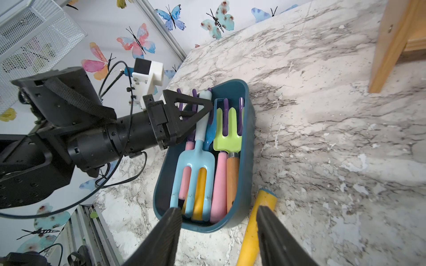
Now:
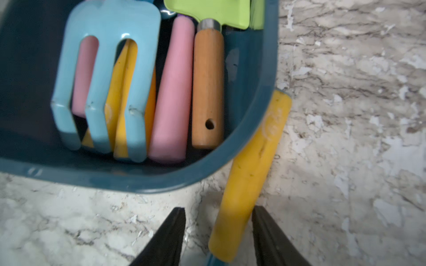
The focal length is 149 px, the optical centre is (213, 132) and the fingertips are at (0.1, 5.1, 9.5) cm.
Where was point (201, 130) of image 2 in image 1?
[230, 205]
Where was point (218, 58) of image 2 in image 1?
[236, 170]
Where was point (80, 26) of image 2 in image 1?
[183, 161]
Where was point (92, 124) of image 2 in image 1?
[187, 204]
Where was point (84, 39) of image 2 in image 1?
[185, 167]
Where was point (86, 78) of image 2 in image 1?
[186, 183]
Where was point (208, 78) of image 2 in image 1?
[232, 180]
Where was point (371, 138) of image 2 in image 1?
[324, 217]
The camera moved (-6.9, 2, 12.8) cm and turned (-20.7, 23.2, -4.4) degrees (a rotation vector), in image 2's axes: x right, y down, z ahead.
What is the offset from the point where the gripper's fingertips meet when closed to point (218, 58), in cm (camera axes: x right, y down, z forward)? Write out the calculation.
In image 1: (236, 170)
Lens distortion: small, but non-square pixels can throw off triangulation
Depth: about 10.6 cm
Right of the camera: about 0.3 cm
Down from the camera: about -4.9 cm
From the fingertips = (right, down, depth) - fingertips = (0.3, -4.9, 10.6) - (0.1, 5.1, 9.5) = (0.2, -10.0, 1.1) cm
Between the fingers? no
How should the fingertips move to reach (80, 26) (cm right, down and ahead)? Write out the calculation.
In image 1: (183, 161)
Lens distortion: small, but non-square pixels can throw off triangulation
Depth: about 10.3 cm
Right of the camera: about -9.3 cm
Down from the camera: about -6.8 cm
From the fingertips = (right, down, depth) - fingertips = (-9.3, -6.8, 10.3) - (0.1, 5.1, 9.5) = (-9.4, -11.9, 0.8) cm
Between the fingers? no
